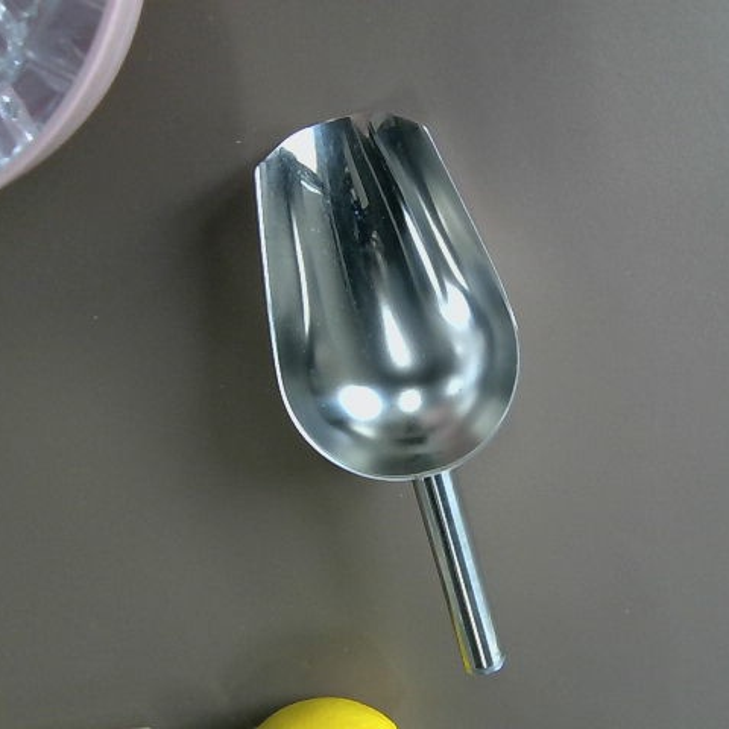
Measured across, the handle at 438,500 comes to 0.016 meters.
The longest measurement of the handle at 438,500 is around 0.091 meters.
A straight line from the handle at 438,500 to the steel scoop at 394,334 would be 0.071 meters long.
